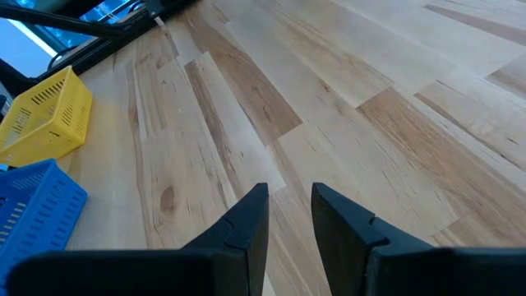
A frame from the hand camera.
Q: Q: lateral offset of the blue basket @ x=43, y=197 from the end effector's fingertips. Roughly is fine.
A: 9 inches to the left
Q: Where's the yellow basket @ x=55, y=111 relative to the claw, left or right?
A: Left
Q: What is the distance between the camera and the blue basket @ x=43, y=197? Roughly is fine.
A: 10 inches
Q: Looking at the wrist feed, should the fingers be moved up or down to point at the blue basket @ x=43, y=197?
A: Down
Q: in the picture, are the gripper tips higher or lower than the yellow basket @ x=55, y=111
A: Lower
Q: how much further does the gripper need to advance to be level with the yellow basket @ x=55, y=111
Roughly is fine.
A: 10 inches
